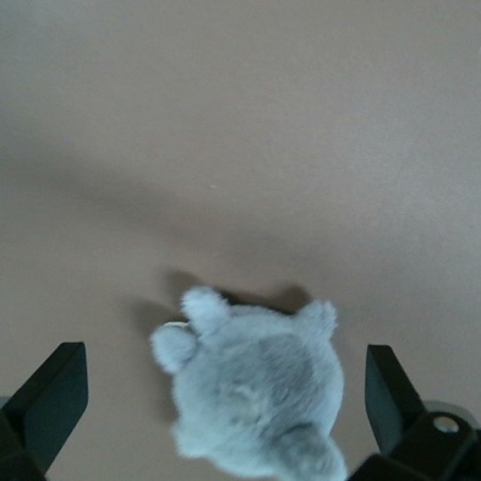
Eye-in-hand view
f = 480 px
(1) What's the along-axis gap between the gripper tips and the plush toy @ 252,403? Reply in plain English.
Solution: Only counting the approach direction, the plush toy @ 252,403 is forward of the fingertip plane by 63 mm.
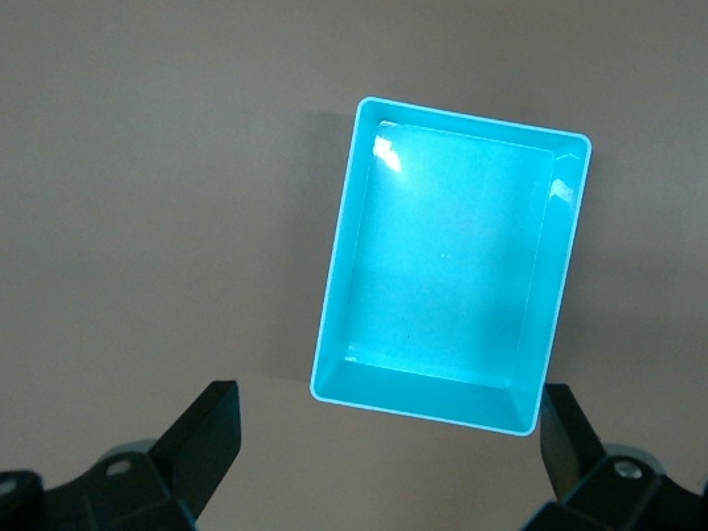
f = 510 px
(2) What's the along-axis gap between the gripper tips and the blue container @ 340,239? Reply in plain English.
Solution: Only counting the approach direction, the blue container @ 340,239 is forward of the fingertip plane by 385 mm.
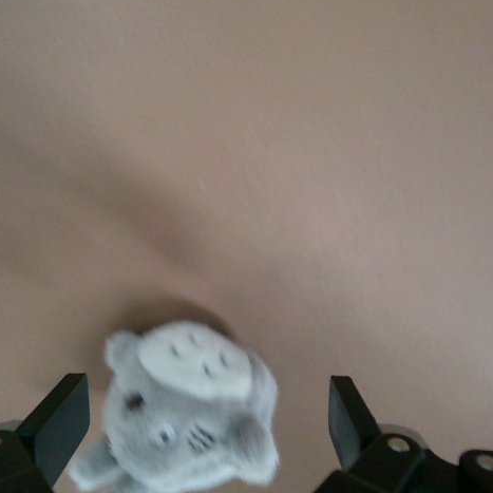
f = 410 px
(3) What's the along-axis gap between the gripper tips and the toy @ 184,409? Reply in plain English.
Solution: Only counting the approach direction, the toy @ 184,409 is forward of the fingertip plane by 27 mm.
